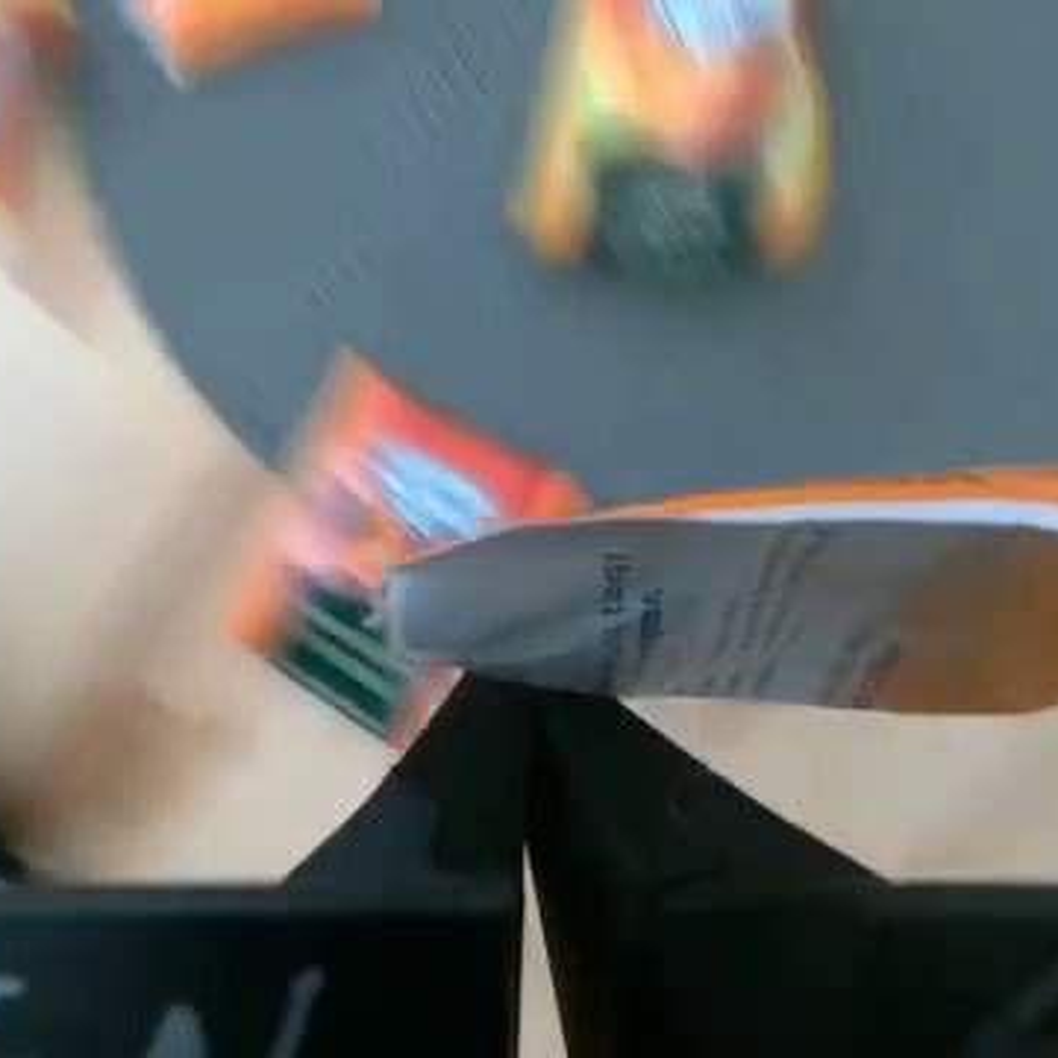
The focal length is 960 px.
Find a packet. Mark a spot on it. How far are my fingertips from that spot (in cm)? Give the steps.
Where the fingertips would meet: pixel (525, 704), depth: about 11.0 cm
Packet: pixel (401, 483), depth: about 23.5 cm
Forward = object depth - fingertip depth = 23.5 - 11.0 = 12.5 cm
Right of the fingertips: about -1.9 cm
Down from the fingertips: about -3.2 cm
Total distance = sqrt(forward^2 + right^2 + down^2) = sqrt(12.5^2 + (-1.9)^2 + (-3.2)^2) = 13.0 cm
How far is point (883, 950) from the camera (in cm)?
3.5
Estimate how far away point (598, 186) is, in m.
0.223
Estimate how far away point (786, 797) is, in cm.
22.3
